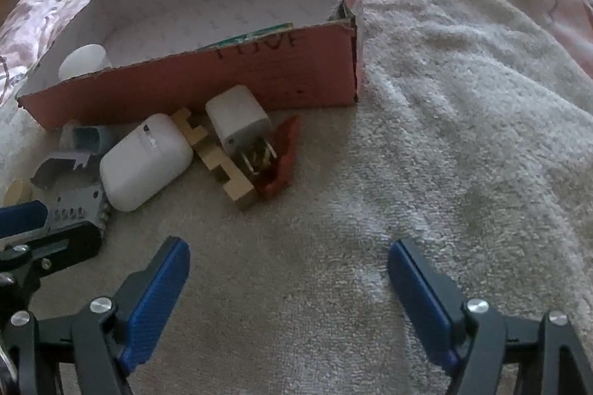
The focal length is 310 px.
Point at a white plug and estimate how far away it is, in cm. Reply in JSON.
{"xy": [239, 121], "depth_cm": 14.0}
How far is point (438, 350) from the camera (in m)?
0.064
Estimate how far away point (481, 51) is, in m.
0.166
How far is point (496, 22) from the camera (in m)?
0.185
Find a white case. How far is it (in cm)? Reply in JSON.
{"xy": [155, 153], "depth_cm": 14.6}
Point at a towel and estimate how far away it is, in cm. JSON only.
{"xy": [478, 146], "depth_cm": 12.6}
